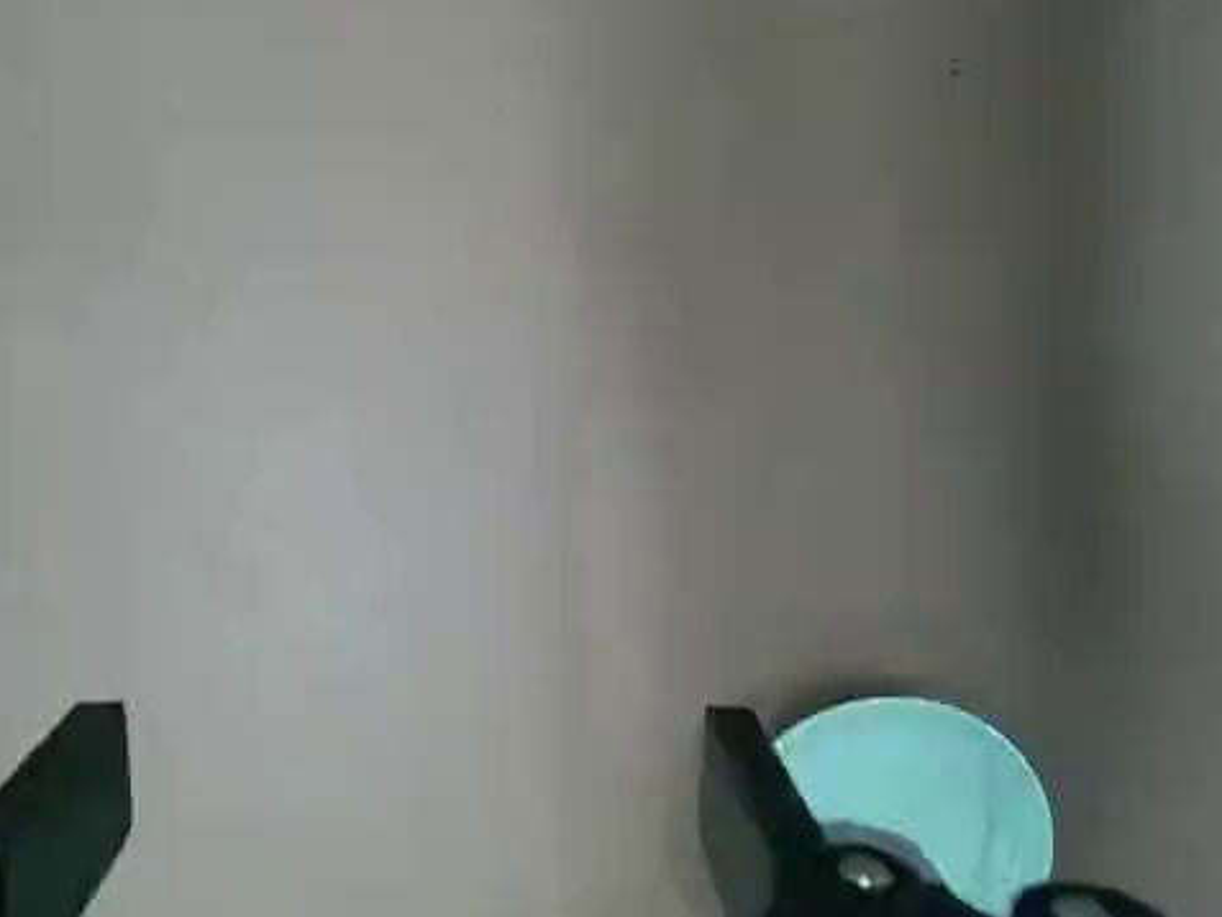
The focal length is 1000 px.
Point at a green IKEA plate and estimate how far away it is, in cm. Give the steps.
Position in the image: (926, 787)
Endpoints: (796, 723), (1054, 849)
Apparent size = sqrt((1054 - 796)**2 + (849 - 723)**2) = 287 px
Actual size ~ 16.9 cm
Distance from the camera = focal length * actual size / apparent size = 1000 * 16.9 / 287 = 58.9 cm
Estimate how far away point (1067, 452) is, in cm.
58.4
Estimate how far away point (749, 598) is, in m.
0.60
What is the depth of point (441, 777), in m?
0.62
